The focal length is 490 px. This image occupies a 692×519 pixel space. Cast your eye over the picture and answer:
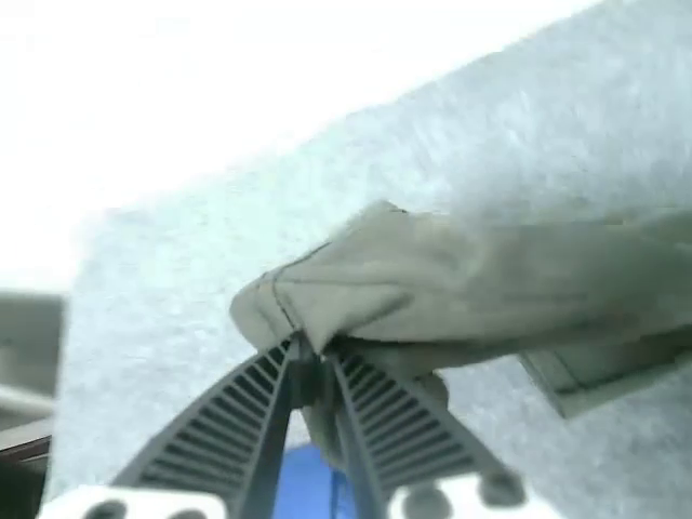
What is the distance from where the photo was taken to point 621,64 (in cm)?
40.0

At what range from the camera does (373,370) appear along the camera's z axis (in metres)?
0.11

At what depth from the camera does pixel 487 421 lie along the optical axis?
0.34 m

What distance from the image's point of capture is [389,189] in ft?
1.47

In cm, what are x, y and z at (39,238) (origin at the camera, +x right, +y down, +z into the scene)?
(-38.9, -2.9, 62.6)

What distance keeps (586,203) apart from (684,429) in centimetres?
16.5

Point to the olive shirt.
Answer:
(433, 281)

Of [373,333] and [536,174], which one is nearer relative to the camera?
[373,333]

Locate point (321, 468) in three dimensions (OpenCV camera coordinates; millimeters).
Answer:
(-15, 138, 327)

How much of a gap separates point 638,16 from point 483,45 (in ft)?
0.42

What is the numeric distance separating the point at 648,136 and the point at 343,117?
0.893 feet

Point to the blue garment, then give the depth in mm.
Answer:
(314, 480), 321 mm

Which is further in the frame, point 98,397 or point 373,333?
point 98,397

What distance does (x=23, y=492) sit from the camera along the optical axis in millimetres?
610

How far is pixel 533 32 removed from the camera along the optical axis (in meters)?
0.45

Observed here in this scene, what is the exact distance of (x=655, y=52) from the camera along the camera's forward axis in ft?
1.28

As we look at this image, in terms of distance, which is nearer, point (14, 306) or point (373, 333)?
point (373, 333)

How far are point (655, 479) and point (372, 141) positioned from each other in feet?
1.14

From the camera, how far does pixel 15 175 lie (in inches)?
20.54
